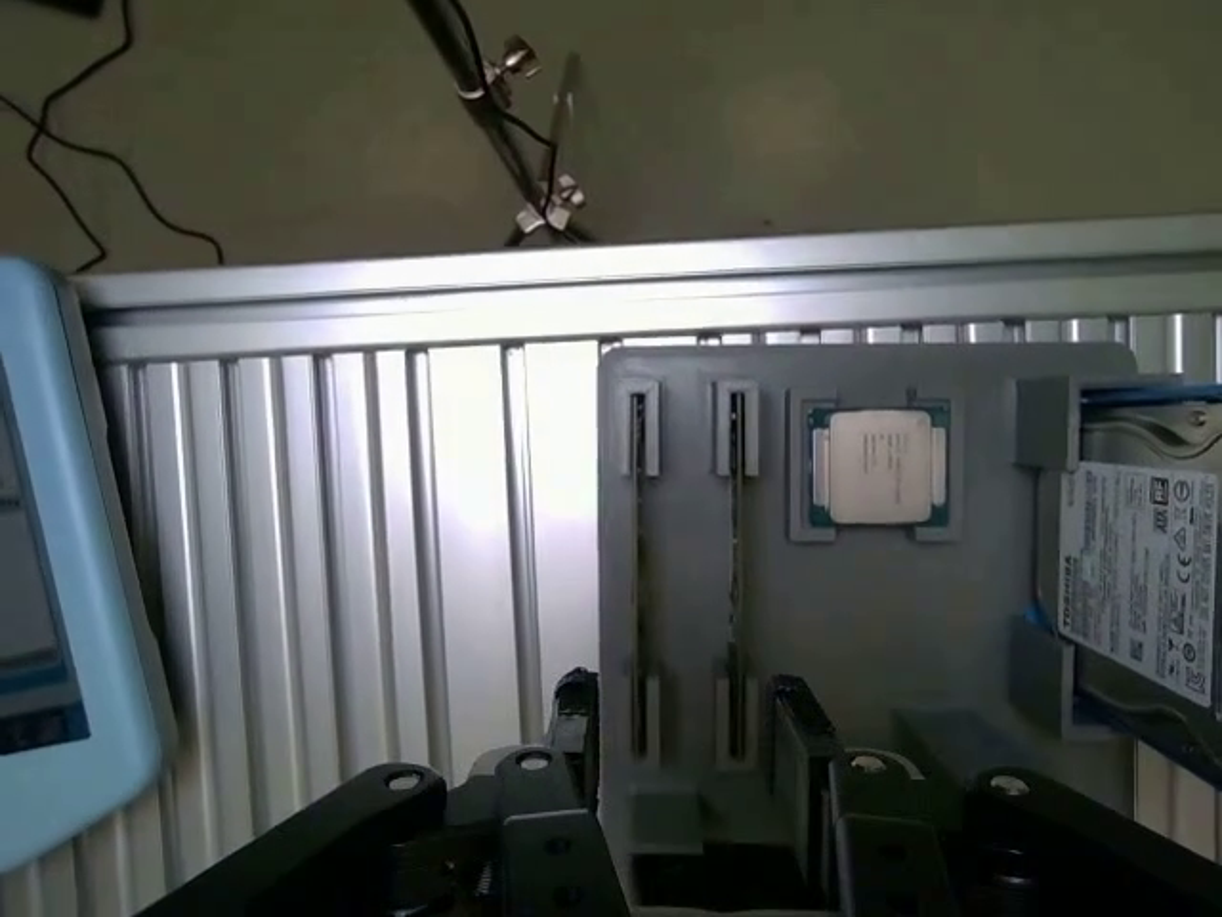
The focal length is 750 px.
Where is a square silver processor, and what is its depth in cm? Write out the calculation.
Location: (881, 459)
Opposite edges: (812, 467), (946, 467)
Span in the image = 946 - 812 = 134 px
Actual span: about 4.9 cm
Distance = focal length * actual span / span in the image = 750 * 4.9 / 134 = 27.4 cm
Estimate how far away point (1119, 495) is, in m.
0.231
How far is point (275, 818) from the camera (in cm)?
31.6
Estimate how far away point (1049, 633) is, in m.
0.271
